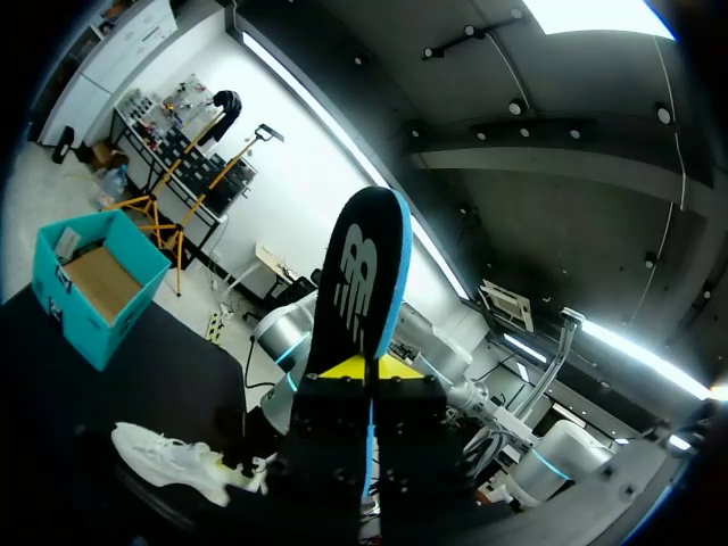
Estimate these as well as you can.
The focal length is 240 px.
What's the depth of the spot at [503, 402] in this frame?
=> 465.0 centimetres, roughly.
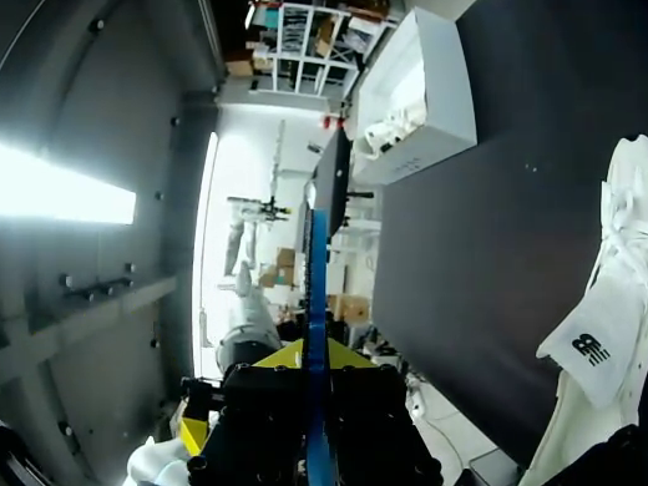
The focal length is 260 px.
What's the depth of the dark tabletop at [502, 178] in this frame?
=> 29.2 centimetres, roughly.
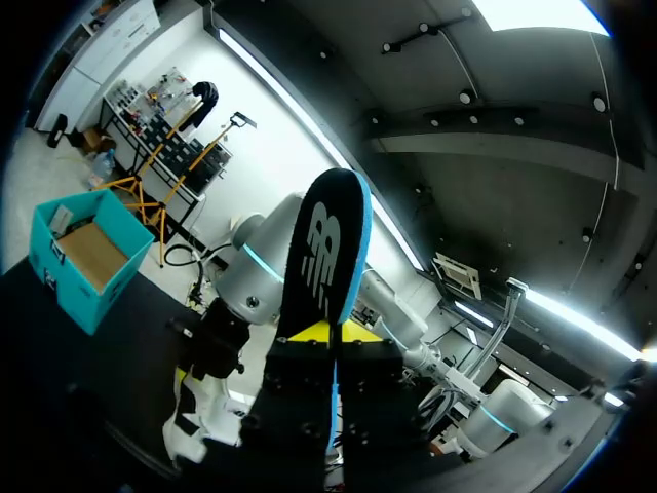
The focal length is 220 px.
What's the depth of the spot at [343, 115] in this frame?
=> 308.6 centimetres, roughly.
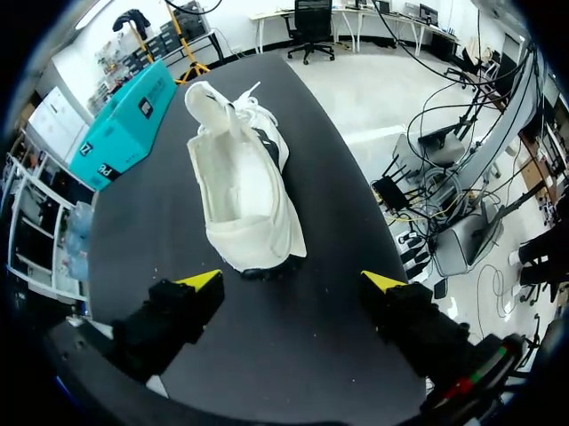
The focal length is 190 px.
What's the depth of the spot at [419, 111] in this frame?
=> 131.6 centimetres, roughly.
